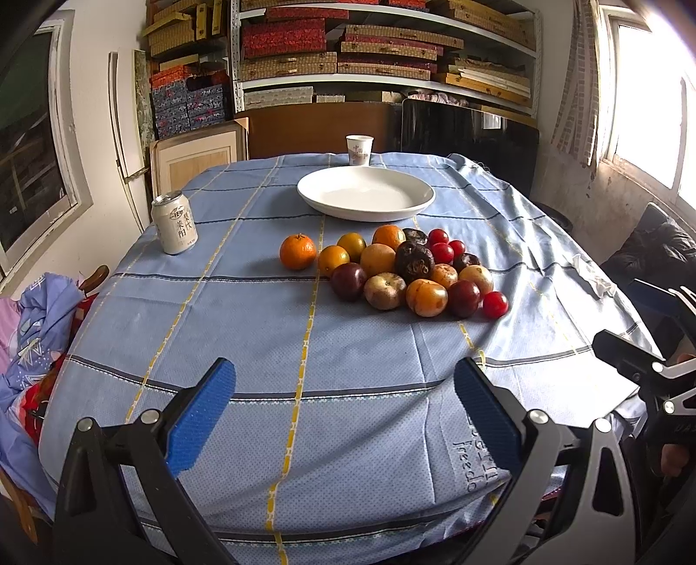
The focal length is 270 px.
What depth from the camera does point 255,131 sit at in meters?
1.274

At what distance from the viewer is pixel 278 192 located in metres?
0.541

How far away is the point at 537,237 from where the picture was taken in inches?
16.65

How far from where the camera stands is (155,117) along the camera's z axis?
3.717 ft

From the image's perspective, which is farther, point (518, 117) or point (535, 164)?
point (535, 164)

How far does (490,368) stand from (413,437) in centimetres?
9.9

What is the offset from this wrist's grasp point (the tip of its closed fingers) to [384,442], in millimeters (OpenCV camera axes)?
(27, 70, 26)

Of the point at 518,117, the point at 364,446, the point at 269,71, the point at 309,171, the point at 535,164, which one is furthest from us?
the point at 535,164

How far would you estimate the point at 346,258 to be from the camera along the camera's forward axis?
316 millimetres

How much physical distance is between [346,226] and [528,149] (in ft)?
5.516

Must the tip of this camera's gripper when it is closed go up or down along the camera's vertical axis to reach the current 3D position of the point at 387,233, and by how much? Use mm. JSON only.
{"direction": "up", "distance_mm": 102}

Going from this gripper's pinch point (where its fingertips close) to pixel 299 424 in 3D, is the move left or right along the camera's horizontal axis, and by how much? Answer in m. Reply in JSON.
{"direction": "left", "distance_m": 0.033}

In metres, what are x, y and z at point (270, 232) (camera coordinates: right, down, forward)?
(-0.118, -0.087, 0.411)

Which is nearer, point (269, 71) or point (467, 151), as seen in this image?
point (269, 71)

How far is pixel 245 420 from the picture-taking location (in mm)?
176

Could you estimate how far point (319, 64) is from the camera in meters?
1.067

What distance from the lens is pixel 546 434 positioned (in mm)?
51

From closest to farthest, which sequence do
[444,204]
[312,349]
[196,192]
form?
[312,349]
[444,204]
[196,192]

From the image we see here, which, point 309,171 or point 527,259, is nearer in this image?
point 527,259

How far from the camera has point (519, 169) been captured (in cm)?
136.1

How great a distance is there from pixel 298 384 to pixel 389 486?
10.8 centimetres

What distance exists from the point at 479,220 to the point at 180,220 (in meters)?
0.527

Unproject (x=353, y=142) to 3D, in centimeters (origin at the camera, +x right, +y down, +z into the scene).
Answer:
(2.3, -37.9, 63.1)

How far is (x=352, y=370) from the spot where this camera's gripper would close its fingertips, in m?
0.092

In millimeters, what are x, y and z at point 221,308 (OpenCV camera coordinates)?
(-140, 25, 282)

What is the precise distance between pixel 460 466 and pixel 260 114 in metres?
1.631

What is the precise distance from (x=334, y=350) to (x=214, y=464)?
5.63 inches
